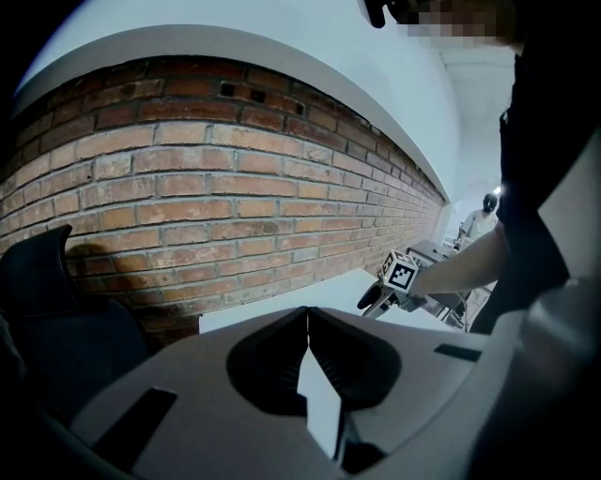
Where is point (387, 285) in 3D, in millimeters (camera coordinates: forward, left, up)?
(295, -199, -107)

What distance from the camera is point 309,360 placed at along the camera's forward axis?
1.033 ft

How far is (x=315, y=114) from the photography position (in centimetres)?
34.4

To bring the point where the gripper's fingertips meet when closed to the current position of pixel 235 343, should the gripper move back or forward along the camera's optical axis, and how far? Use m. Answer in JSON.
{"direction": "back", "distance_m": 0.053}

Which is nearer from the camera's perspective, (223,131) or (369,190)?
(223,131)

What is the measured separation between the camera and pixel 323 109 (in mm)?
346

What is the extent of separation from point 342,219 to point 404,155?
61.6cm

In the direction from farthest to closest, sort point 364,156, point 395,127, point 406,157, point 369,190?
point 406,157 > point 369,190 > point 364,156 > point 395,127

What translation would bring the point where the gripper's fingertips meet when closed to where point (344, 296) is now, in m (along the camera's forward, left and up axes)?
(0.465, -0.172, -0.192)

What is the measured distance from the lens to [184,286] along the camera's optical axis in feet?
1.089

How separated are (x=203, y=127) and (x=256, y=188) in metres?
0.200

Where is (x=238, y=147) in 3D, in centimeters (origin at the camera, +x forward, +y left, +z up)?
(28.8, 15.5, 22.4)

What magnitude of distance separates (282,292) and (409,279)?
440mm

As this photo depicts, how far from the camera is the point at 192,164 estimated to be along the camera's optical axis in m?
0.251

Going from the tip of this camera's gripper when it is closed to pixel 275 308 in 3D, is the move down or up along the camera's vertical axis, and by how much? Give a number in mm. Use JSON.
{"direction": "down", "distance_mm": 195}

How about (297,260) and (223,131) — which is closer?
(223,131)

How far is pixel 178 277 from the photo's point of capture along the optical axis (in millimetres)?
316

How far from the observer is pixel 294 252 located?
1.648 feet

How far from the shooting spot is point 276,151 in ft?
1.112

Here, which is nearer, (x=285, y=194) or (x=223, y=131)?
(x=223, y=131)

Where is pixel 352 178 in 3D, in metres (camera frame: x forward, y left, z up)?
(0.518, -0.198, 0.245)

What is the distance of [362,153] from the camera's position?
0.491m

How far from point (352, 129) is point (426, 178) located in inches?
44.21

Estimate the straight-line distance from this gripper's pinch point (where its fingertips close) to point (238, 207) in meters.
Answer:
0.326

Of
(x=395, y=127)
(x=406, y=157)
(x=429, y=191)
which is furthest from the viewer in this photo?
(x=429, y=191)

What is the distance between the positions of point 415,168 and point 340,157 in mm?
794

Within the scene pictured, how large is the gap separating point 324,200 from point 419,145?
0.536 m
